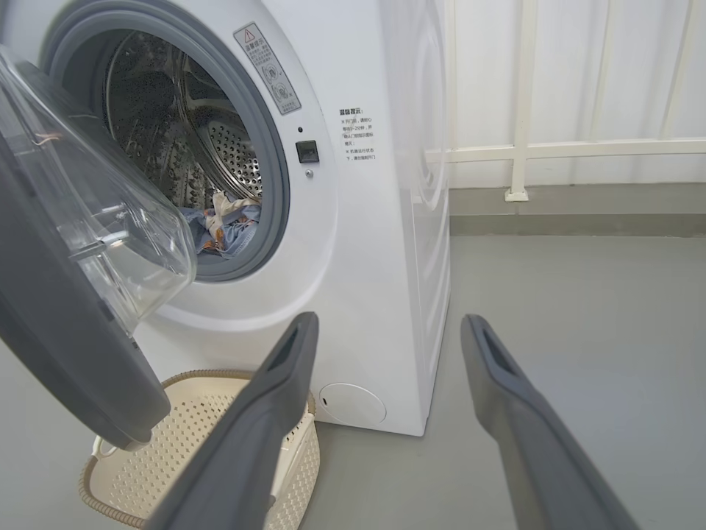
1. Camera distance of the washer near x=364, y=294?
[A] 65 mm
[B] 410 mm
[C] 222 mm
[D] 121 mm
[B]
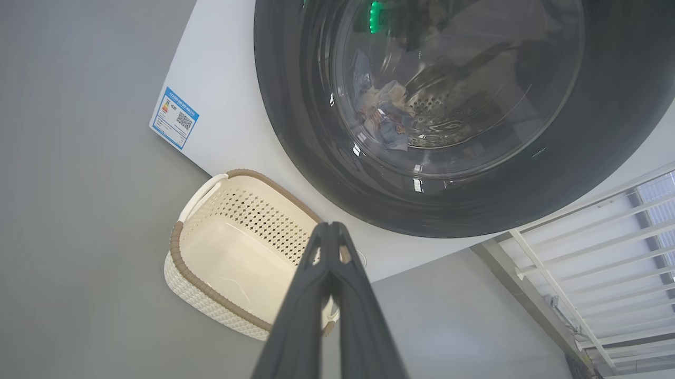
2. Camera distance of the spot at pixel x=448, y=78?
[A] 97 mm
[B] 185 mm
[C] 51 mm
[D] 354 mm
[D]
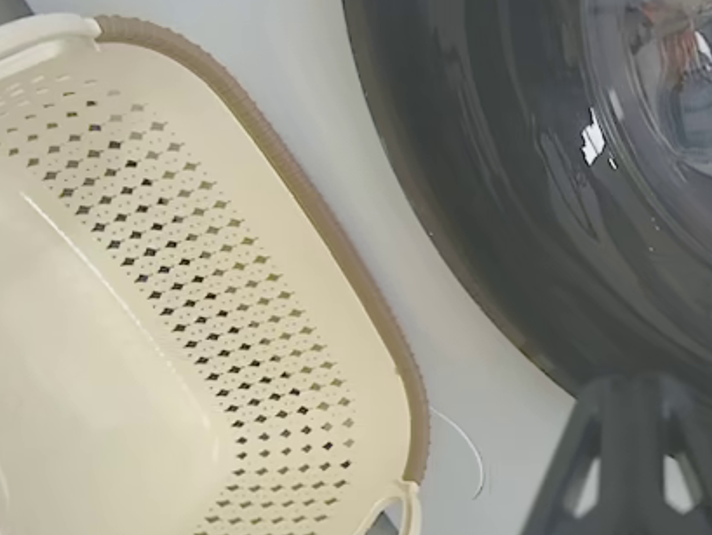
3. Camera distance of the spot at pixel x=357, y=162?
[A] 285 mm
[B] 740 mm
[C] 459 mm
[C]
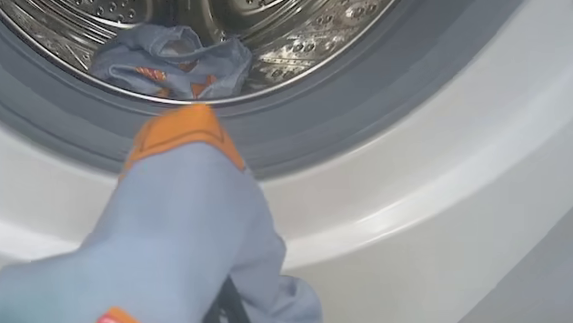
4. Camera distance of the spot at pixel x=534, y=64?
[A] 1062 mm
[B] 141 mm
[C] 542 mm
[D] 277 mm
[D]
